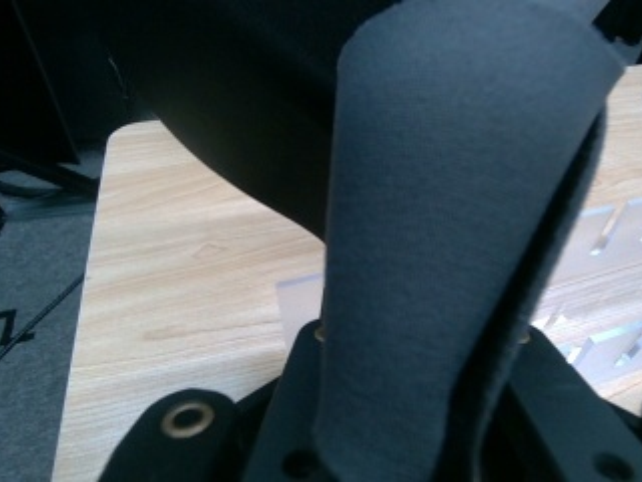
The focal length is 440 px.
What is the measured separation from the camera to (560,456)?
51 millimetres

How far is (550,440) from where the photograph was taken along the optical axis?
5.4 centimetres

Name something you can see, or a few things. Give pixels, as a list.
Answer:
- round dark-grey felt disc (450,231)

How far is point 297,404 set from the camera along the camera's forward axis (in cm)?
6.5

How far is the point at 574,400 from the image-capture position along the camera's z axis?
0.060m

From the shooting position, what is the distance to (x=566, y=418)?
57 millimetres
